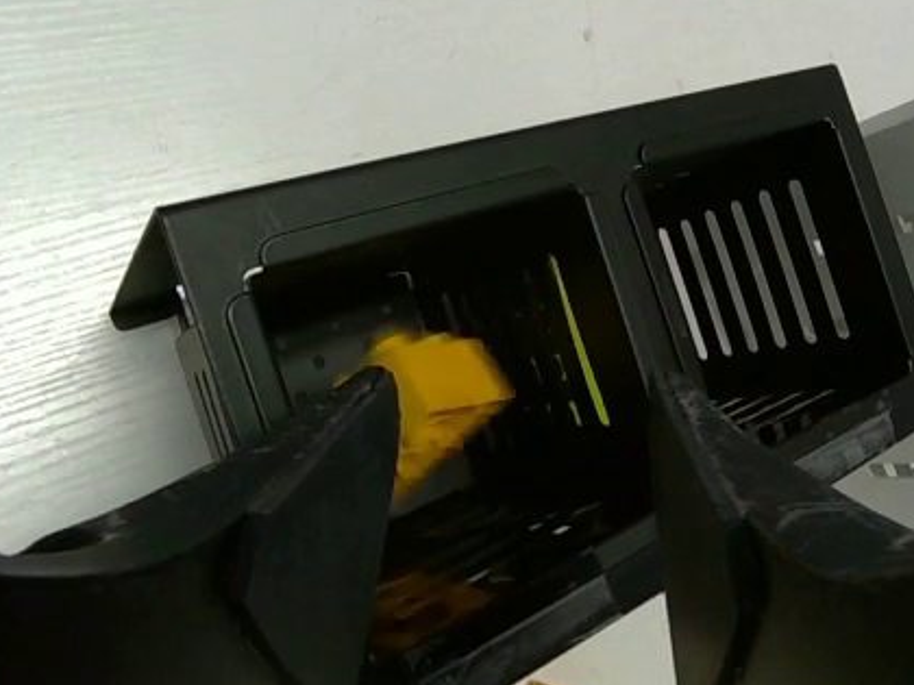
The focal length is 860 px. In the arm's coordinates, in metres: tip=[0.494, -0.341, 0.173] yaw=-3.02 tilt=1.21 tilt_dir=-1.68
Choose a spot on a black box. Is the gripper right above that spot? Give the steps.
Black box: pixel (701, 231)
Spot straight below the gripper: (287, 447)
Offset right in the picture ≈ 0.116 m
Offset up in the picture ≈ 0.074 m
Picture right, in the arm's axes = (cos(yaw), sin(yaw)) = (cos(-3.02), sin(-3.02)) = (-0.993, -0.121)
Picture up, in the arm's axes = (-sin(yaw), cos(yaw)) = (0.121, -0.993)
Move = offset right × picture right + offset up × picture up = 0.116 × (-0.993, -0.121) + 0.074 × (0.121, -0.993) = (-0.106, -0.088) m
Goal = tip + move = (0.494, -0.341) + (-0.106, -0.088) = (0.388, -0.429) m
Length of the move = √((-0.106)² + (-0.088)²) = 0.138 m
Lined up (within 0.02 m)? 0.138 ≥ 0.02, so no
